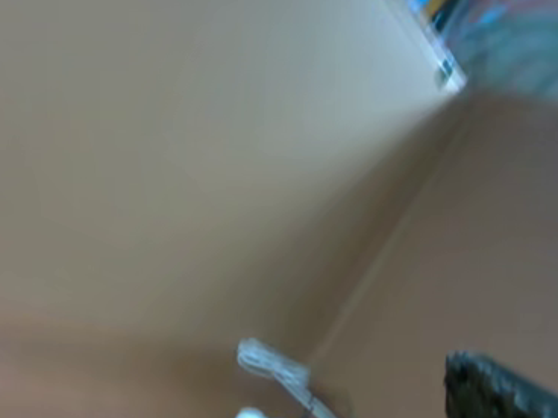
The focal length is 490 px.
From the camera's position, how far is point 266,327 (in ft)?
3.422

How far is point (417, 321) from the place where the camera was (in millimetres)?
1046

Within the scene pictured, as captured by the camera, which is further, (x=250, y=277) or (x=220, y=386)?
(x=250, y=277)

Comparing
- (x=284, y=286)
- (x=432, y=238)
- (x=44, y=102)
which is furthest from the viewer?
(x=432, y=238)

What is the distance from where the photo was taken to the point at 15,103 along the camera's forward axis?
1.814ft

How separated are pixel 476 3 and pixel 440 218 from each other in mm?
1403

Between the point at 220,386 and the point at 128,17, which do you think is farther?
the point at 220,386

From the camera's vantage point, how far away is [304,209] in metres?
0.956

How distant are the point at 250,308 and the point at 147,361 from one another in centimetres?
26.5

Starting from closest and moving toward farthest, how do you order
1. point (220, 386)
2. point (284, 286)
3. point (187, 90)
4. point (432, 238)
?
point (187, 90) → point (220, 386) → point (284, 286) → point (432, 238)

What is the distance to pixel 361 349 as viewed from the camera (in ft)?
3.639

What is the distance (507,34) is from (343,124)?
4.927 feet

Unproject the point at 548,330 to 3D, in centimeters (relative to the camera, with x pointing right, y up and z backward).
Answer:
(46.0, -21.0, -89.8)

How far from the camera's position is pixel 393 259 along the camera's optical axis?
1132 millimetres

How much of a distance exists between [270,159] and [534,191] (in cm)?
52.4

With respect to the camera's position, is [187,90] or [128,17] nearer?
[128,17]

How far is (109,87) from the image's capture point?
617 mm

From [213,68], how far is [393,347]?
69.3 centimetres

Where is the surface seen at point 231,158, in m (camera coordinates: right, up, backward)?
(-0.079, 0.083, -0.794)

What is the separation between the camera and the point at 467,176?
108.4 cm

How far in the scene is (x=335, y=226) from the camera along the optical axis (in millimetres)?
1040

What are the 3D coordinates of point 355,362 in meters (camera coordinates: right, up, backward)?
(0.164, -0.337, -1.106)

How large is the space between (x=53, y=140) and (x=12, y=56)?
113 millimetres
